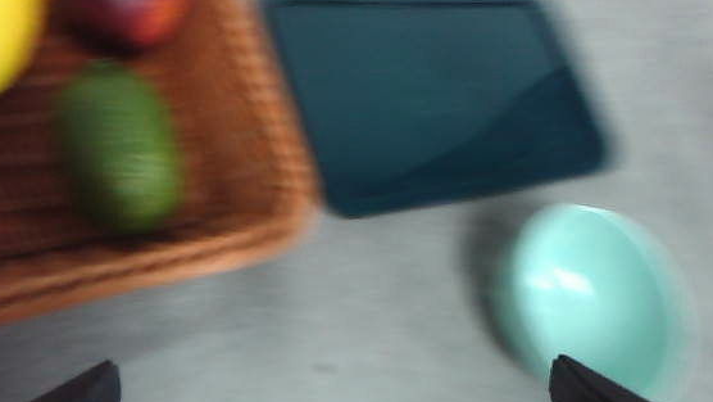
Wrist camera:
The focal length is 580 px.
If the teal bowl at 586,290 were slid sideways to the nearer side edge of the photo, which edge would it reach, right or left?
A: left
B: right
B
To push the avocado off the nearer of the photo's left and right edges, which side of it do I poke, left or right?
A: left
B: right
B
